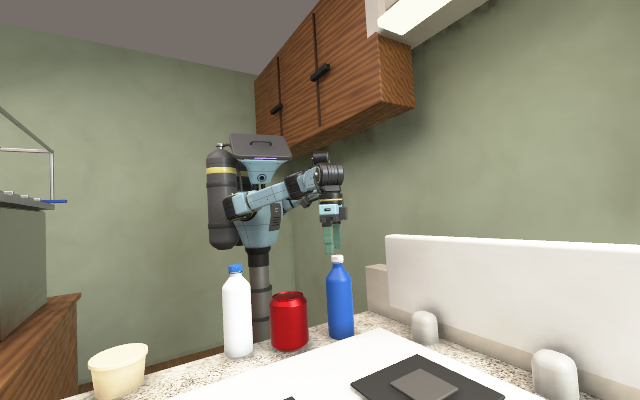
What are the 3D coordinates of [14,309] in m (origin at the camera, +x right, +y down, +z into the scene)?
(-1.244, 0.446, 1.199)

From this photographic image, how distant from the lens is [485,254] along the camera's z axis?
658mm

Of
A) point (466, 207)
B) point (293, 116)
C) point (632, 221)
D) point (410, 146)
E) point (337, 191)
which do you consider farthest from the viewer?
point (293, 116)

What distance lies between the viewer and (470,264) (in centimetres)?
68.9

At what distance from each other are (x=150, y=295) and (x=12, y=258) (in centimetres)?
159.9

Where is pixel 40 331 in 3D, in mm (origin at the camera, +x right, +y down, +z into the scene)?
(-1123, 528, 1183)

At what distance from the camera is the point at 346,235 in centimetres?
252.5

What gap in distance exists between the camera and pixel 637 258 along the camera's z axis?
457 mm

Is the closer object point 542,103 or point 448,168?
point 542,103

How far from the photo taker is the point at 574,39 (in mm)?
1183

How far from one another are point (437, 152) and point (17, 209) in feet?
6.791

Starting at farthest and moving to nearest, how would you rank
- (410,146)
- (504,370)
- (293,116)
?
1. (293,116)
2. (410,146)
3. (504,370)

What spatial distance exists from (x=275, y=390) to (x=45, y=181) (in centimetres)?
279.2

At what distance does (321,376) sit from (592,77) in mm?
1447

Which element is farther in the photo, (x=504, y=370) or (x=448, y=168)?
(x=448, y=168)

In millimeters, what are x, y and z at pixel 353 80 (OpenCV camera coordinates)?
(196, -699, 1724)

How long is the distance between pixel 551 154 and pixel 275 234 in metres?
1.292

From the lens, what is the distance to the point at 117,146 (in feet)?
8.494

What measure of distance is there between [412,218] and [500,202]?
1.829ft

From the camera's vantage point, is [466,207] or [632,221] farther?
[466,207]

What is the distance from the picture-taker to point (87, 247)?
243.4 cm

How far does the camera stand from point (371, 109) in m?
1.640

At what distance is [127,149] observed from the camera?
103.39 inches
